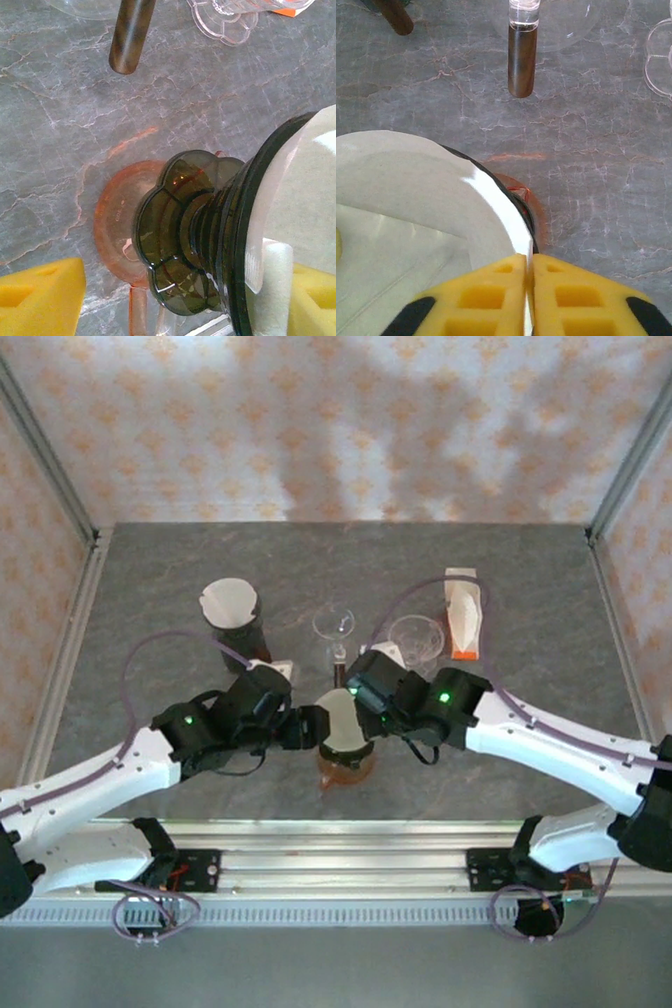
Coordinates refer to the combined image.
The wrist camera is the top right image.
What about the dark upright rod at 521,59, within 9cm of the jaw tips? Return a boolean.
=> False
